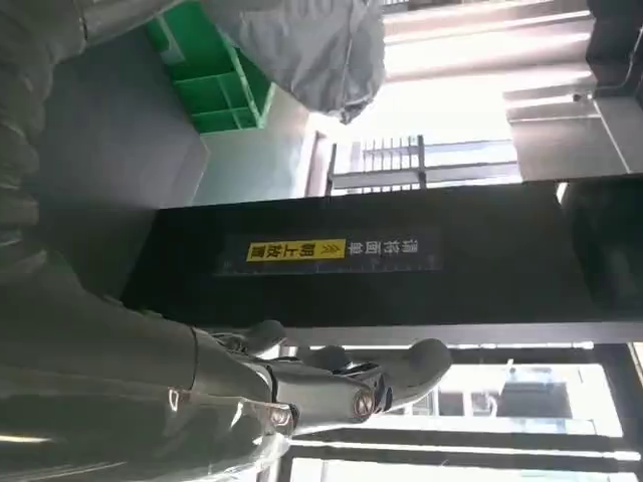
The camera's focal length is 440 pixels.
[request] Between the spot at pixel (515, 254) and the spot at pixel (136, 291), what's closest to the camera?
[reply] The spot at pixel (515, 254) is nearer the lens.
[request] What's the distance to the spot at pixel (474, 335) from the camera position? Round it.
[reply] Around 1 ft.
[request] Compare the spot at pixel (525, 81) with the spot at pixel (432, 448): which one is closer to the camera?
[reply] The nearer one is the spot at pixel (432, 448).
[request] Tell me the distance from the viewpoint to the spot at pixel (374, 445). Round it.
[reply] Roughly 8 ft from the viewpoint.
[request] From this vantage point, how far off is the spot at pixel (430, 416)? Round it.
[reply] About 8 ft.
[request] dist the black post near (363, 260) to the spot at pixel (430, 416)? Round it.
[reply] About 8 ft.
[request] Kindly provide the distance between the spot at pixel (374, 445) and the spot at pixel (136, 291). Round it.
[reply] Approximately 7 ft.
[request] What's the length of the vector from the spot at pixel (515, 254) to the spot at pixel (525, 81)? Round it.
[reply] Approximately 10 ft.
